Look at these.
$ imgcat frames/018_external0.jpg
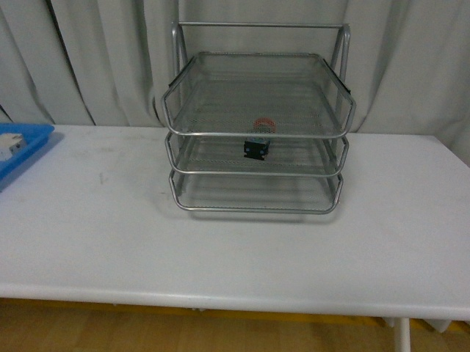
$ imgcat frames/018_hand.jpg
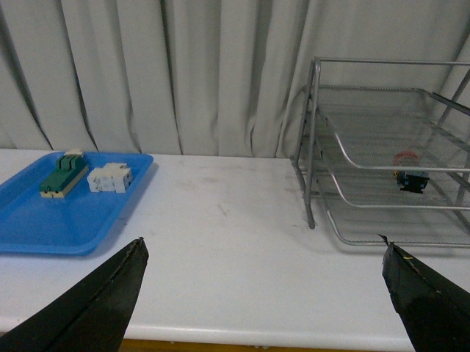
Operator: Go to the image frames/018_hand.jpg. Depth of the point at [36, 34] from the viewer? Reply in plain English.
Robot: Roughly 59.4 cm.
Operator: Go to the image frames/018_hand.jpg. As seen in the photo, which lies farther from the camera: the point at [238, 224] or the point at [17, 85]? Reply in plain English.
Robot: The point at [17, 85] is farther.
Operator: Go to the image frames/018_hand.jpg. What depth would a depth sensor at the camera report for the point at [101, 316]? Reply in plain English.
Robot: The camera is 7.4 cm from the point at [101, 316].
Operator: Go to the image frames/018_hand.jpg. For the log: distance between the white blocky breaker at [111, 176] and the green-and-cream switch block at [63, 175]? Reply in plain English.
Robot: Estimated: 11.2 cm.
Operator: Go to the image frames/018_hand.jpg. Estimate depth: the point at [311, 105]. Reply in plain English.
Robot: Depth: 64.4 cm.
